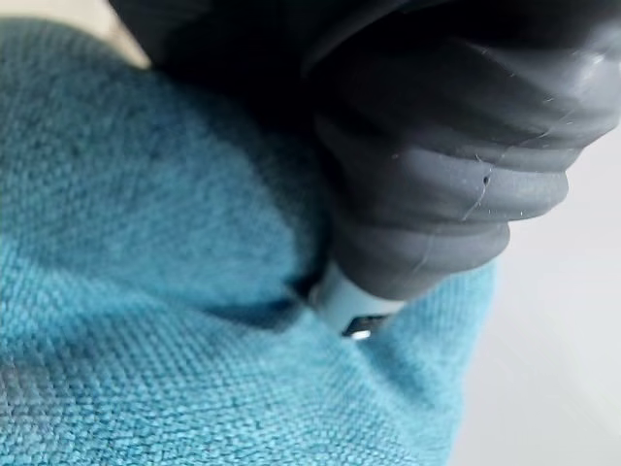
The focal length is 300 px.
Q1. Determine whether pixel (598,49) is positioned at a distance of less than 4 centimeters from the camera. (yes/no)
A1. No.

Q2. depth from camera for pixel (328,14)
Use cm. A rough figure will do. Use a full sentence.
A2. Pixel (328,14) has a depth from the camera of 7 centimeters.

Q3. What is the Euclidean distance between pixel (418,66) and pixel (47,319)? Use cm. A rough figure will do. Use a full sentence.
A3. As the crow flies, pixel (418,66) to pixel (47,319) is 9 centimeters.

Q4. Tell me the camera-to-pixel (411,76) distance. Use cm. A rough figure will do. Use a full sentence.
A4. From the viewpoint of this photo, pixel (411,76) is 6 centimeters away.

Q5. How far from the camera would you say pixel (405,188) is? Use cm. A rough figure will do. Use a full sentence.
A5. Along the camera's viewing axis, pixel (405,188) is 7 centimeters out.

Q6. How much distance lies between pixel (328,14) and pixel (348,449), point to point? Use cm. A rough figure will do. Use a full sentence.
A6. The straight-line distance between pixel (328,14) and pixel (348,449) is 10 centimeters.

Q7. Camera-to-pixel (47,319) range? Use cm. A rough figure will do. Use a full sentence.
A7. The distance from the camera to pixel (47,319) is 6 centimeters.

